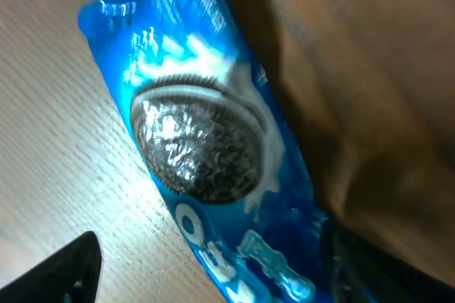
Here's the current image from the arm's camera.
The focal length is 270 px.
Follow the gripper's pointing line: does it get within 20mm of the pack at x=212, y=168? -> no
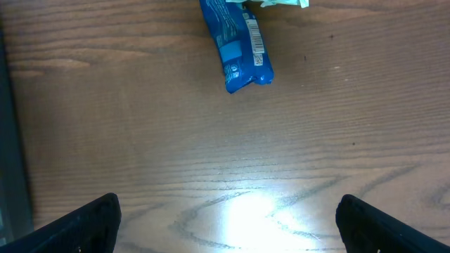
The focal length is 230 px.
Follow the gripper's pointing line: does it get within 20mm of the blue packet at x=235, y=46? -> no
